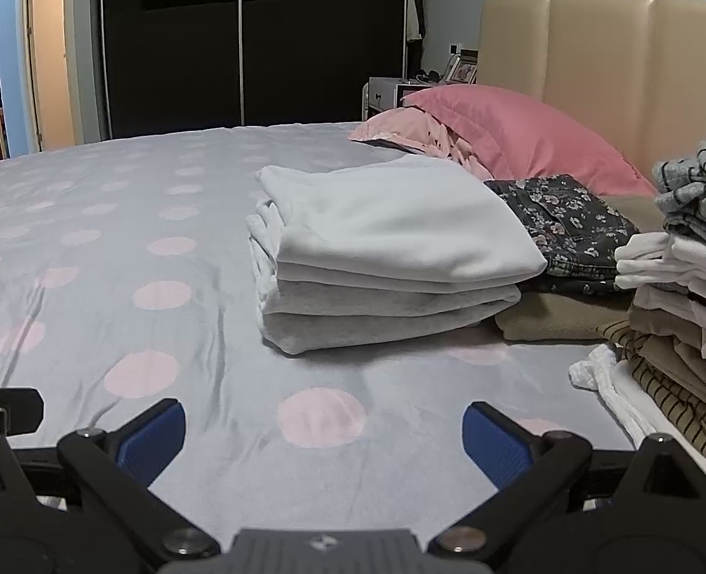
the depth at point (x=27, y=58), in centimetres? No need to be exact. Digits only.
264
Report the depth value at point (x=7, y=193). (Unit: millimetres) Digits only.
923
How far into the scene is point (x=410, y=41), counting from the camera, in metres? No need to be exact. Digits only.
2.31
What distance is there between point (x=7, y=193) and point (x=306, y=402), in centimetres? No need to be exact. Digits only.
104
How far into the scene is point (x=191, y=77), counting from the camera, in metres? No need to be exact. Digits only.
2.17
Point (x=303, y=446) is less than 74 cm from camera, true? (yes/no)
yes
